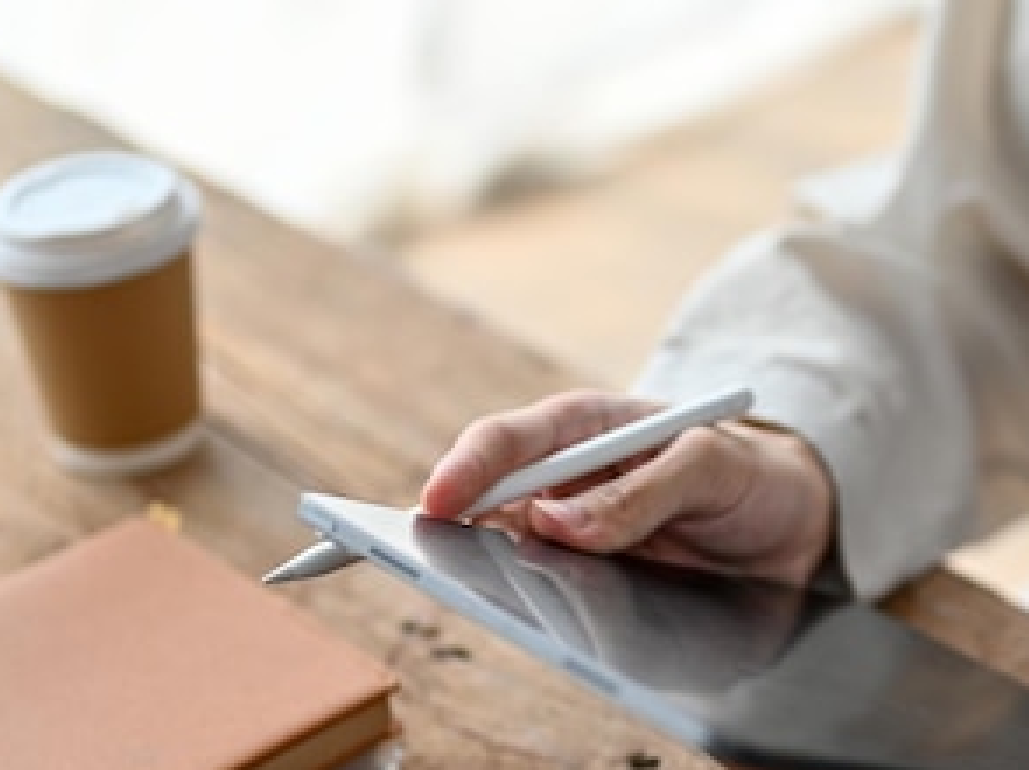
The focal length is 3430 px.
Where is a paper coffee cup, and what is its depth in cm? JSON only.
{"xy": [103, 306], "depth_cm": 116.7}
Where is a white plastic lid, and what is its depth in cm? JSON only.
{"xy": [85, 222], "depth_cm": 115.8}
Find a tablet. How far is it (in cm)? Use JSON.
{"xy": [782, 677], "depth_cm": 92.2}
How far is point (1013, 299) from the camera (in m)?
1.318
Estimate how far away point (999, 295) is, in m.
1.309
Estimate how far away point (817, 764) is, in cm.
85.5
